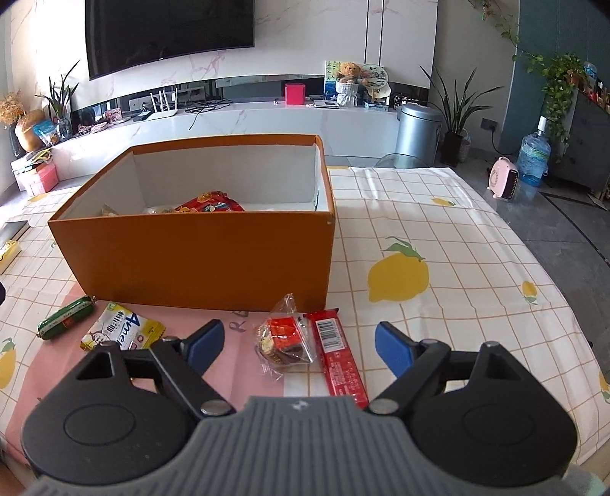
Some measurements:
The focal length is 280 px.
How much distance lies between the point at x=278, y=138 and the point at x=253, y=76, point to point? Report lengths in cm. Just the number.
Answer: 160.6
By how much does the camera's distance to the point at x=106, y=94 exceed its distance to the point at x=329, y=389? Report lengths in cm. Just the number.
Answer: 124.3
What's nearer the camera in this picture, the point at x=253, y=76 or the point at x=278, y=138?
Answer: point at x=278, y=138
